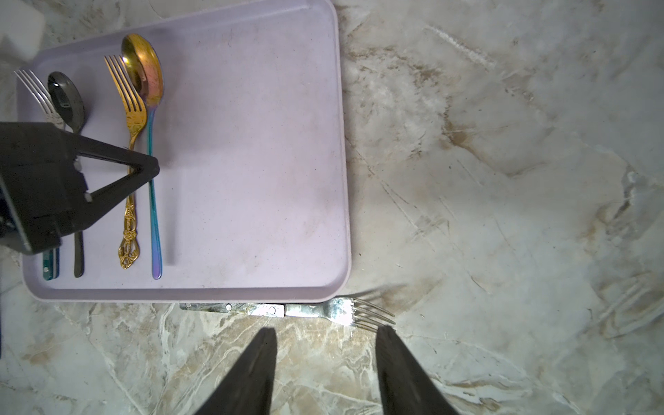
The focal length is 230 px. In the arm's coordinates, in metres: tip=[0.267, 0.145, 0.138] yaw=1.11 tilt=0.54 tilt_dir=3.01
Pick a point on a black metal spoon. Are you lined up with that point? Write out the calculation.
Black metal spoon: pixel (66, 97)
Where the gripper would land: (353, 270)
Error right in the picture ~ -0.303 m
Error up in the picture ~ 0.163 m
Picture right, in the arm's axes = (cos(yaw), sin(yaw)) = (cos(1.11), sin(1.11)) = (0.445, 0.896)
Picture up, in the arm's axes = (-sin(yaw), cos(yaw)) = (-0.896, 0.445)
Move = error right * picture right + error up * picture up = -0.303 * (0.445, 0.896) + 0.163 * (-0.896, 0.445) = (-0.281, -0.199) m
New position = tip + move = (0.267, 0.145) + (-0.281, -0.199) = (-0.014, -0.054) m
Length of the move = sqrt((-0.281)**2 + (-0.199)**2) = 0.344 m
Lined up (within 0.02 m)? 0.344 >= 0.02, so no
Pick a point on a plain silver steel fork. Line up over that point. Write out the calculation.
Plain silver steel fork: pixel (305, 310)
Where the gripper would land: (353, 270)
Error right in the picture ~ -0.046 m
Error up in the picture ~ -0.037 m
Picture right, in the arm's axes = (cos(yaw), sin(yaw)) = (cos(1.11), sin(1.11)) = (0.445, 0.896)
Picture up, in the arm's axes = (-sin(yaw), cos(yaw)) = (-0.896, 0.445)
Move = error right * picture right + error up * picture up = -0.046 * (0.445, 0.896) + (-0.037) * (-0.896, 0.445) = (0.013, -0.058) m
New position = tip + move = (0.267, 0.145) + (0.013, -0.058) = (0.280, 0.087) m
Length of the move = sqrt(0.013**2 + (-0.058)**2) = 0.059 m
Already lined up (within 0.02 m)? 0.059 >= 0.02, so no
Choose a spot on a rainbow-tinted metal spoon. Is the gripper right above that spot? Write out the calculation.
Rainbow-tinted metal spoon: pixel (144, 67)
Where the gripper would land: (353, 270)
Error right in the picture ~ -0.185 m
Error up in the picture ~ 0.170 m
Picture right, in the arm's axes = (cos(yaw), sin(yaw)) = (cos(1.11), sin(1.11)) = (0.445, 0.896)
Picture up, in the arm's axes = (-sin(yaw), cos(yaw)) = (-0.896, 0.445)
Move = error right * picture right + error up * picture up = -0.185 * (0.445, 0.896) + 0.170 * (-0.896, 0.445) = (-0.235, -0.090) m
New position = tip + move = (0.267, 0.145) + (-0.235, -0.090) = (0.032, 0.055) m
Length of the move = sqrt((-0.235)**2 + (-0.090)**2) = 0.252 m
Lined up (within 0.02 m)? 0.252 >= 0.02, so no
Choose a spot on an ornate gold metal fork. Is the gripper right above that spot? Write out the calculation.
Ornate gold metal fork: pixel (135, 118)
Where the gripper would land: (353, 270)
Error right in the picture ~ -0.234 m
Error up in the picture ~ 0.144 m
Picture right, in the arm's axes = (cos(yaw), sin(yaw)) = (cos(1.11), sin(1.11)) = (0.445, 0.896)
Picture up, in the arm's axes = (-sin(yaw), cos(yaw)) = (-0.896, 0.445)
Move = error right * picture right + error up * picture up = -0.234 * (0.445, 0.896) + 0.144 * (-0.896, 0.445) = (-0.233, -0.146) m
New position = tip + move = (0.267, 0.145) + (-0.233, -0.146) = (0.034, -0.001) m
Length of the move = sqrt((-0.233)**2 + (-0.146)**2) = 0.275 m
Lined up (within 0.02 m)? 0.275 >= 0.02, so no
